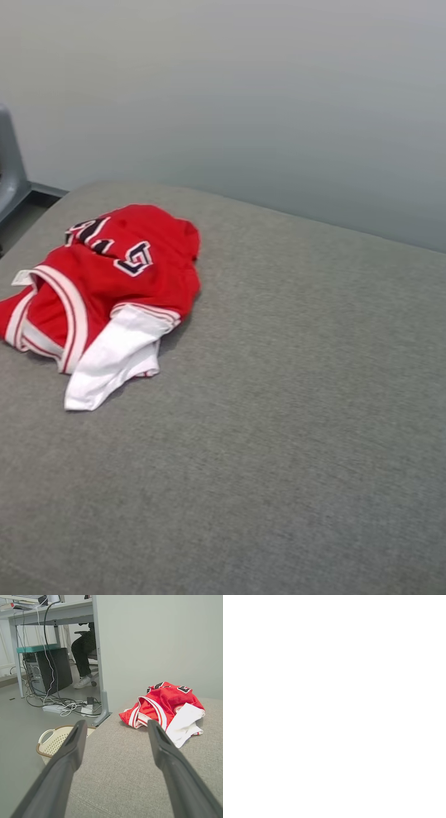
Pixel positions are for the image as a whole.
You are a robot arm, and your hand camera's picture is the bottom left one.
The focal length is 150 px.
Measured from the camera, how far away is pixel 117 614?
2.566 feet

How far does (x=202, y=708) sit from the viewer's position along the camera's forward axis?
13.72 inches

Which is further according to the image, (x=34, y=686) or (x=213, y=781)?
(x=34, y=686)

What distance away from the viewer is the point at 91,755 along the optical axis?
312mm

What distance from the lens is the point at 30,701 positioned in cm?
166.7

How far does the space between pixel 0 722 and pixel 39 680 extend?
0.56 meters

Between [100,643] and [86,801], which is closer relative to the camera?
[86,801]

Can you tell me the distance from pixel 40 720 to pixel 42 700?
42.9 cm

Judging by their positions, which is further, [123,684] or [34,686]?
[34,686]

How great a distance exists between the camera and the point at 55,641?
1.92 metres

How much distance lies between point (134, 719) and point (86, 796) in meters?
0.19

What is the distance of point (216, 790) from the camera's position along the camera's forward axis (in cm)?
21.1

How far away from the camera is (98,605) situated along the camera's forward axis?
2.646 ft

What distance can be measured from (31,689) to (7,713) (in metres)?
0.41

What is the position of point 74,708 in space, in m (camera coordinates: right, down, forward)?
(-0.330, 0.015, 1.402)

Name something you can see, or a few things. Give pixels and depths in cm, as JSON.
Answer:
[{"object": "garment", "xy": [167, 707], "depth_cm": 35.0}]

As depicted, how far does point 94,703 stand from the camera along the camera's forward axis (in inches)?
56.66

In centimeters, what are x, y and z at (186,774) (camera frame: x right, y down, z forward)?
(3.0, 2.8, 6.1)
